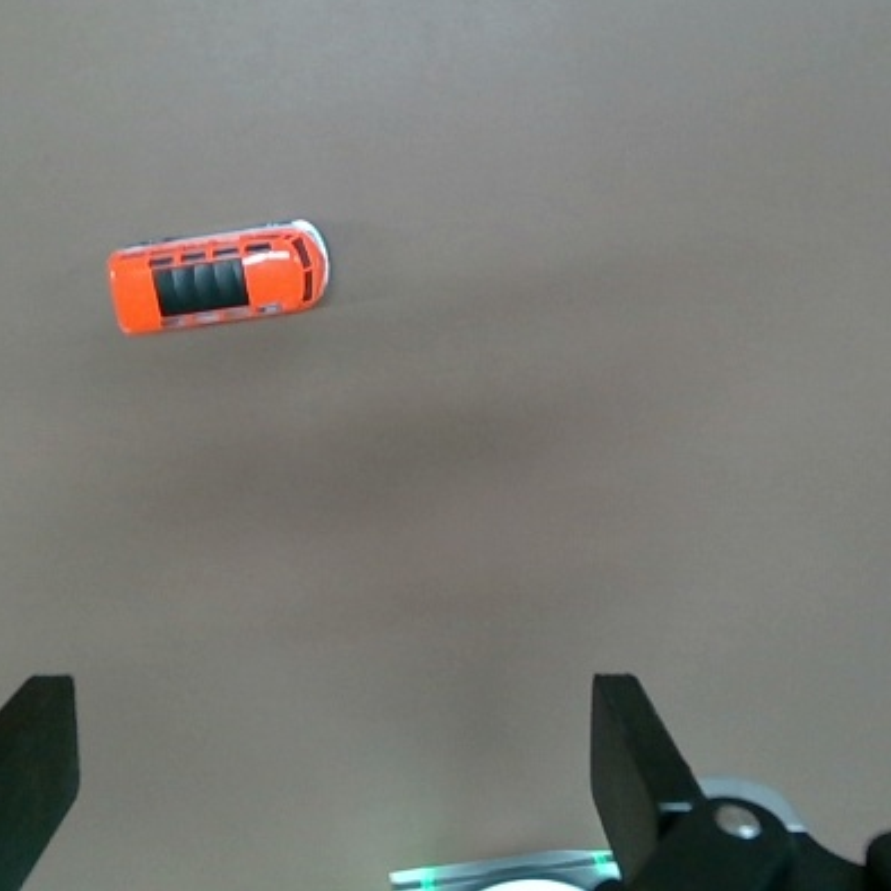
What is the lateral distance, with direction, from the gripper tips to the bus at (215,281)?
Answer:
left: 8.8 centimetres
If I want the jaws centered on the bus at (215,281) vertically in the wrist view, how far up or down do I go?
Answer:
up: 7.7 centimetres
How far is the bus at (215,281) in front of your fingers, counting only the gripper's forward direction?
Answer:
~33.4 centimetres
